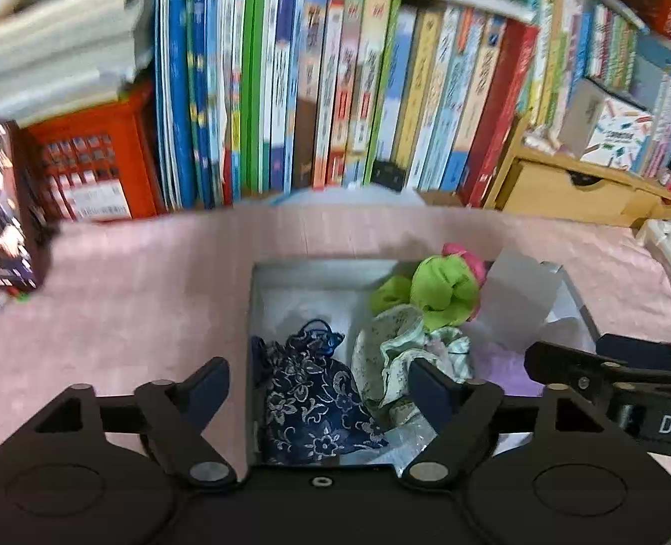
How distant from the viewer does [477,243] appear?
1.254 ft

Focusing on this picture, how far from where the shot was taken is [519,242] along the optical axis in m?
0.392

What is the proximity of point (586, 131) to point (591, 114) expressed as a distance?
0.024 metres

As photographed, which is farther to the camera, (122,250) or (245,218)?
(245,218)

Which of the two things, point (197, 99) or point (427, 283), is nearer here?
point (427, 283)

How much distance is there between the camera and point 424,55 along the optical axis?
1.065 feet

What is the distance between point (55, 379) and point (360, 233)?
0.308m

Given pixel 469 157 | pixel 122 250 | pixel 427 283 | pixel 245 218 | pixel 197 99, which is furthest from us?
pixel 469 157

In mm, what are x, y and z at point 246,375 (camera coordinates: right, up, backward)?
(-56, -66, -227)

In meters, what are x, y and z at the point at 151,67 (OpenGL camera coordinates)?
(-0.156, 0.177, -0.257)

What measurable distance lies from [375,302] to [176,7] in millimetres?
284

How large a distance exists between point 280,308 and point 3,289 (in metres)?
0.280

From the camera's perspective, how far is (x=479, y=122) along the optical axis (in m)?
0.378

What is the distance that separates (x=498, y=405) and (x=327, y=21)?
318 mm

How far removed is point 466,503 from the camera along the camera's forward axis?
50mm

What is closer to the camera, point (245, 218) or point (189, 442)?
point (189, 442)

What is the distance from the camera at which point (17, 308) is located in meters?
0.251

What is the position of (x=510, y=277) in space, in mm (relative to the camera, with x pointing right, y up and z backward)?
(141, -4, -279)

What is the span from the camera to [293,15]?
0.857 ft

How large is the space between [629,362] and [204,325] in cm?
29.9

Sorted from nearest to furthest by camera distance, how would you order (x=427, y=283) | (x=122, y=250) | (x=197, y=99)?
(x=427, y=283)
(x=197, y=99)
(x=122, y=250)

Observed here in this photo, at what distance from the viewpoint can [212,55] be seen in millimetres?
258

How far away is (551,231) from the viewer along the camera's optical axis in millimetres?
414
